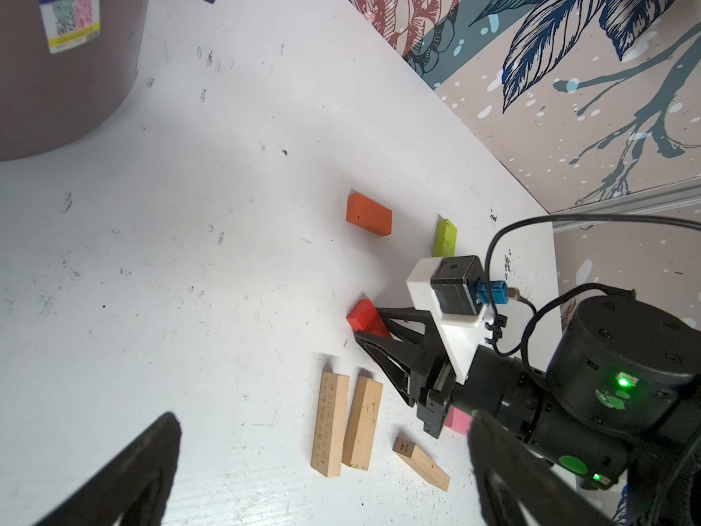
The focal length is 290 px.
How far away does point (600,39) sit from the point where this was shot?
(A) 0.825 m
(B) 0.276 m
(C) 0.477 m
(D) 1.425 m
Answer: C
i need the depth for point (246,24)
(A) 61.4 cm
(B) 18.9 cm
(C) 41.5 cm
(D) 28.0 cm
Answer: D
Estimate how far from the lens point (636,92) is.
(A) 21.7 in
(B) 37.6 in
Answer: A
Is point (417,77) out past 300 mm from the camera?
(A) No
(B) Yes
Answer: B
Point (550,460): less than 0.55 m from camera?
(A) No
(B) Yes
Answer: B
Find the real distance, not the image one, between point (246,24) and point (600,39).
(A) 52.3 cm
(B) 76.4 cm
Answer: A
